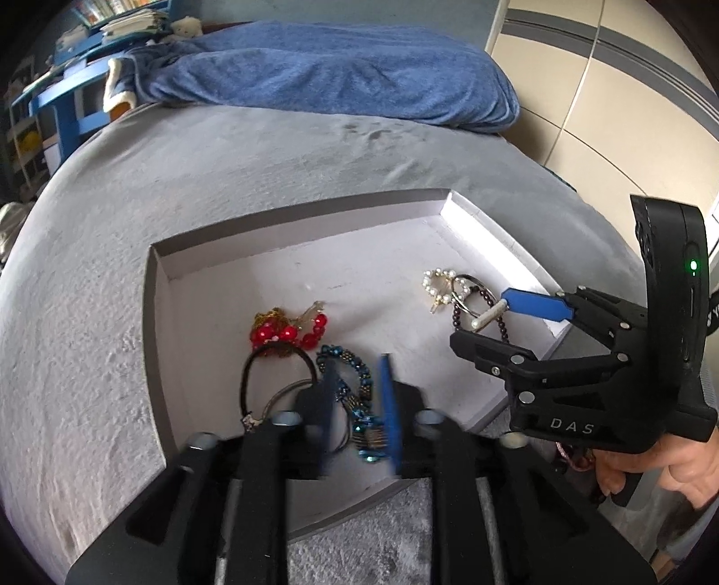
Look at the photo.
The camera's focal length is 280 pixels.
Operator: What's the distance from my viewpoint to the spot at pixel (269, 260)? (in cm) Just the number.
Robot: 20.7
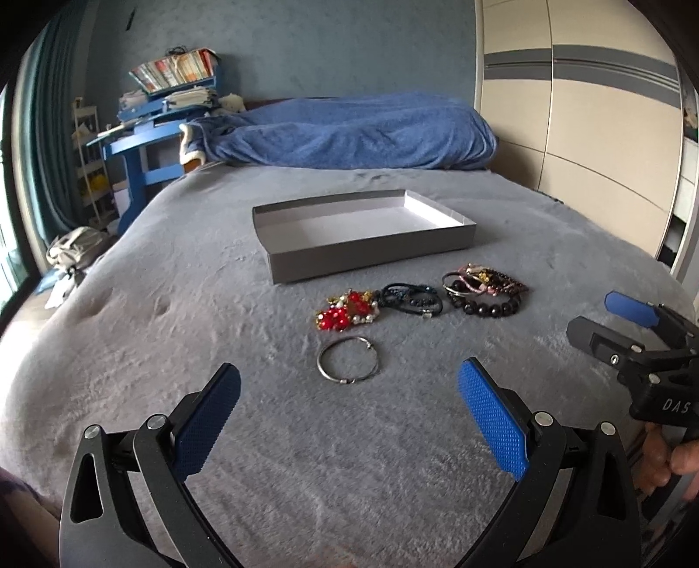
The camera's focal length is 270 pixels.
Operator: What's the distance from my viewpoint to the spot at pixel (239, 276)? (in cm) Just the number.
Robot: 29.6
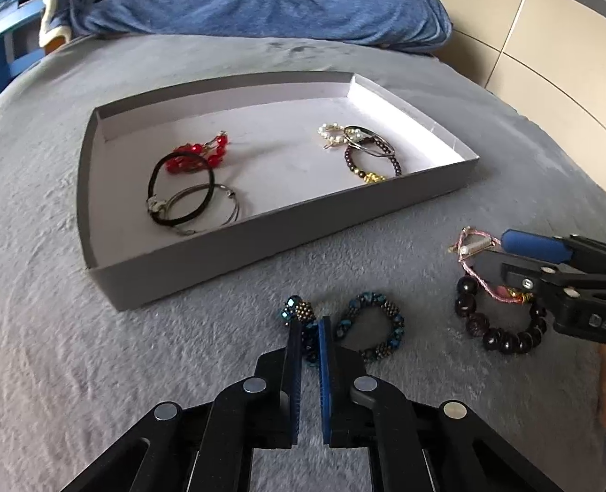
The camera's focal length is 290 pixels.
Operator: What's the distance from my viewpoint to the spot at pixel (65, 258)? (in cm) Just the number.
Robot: 13.1
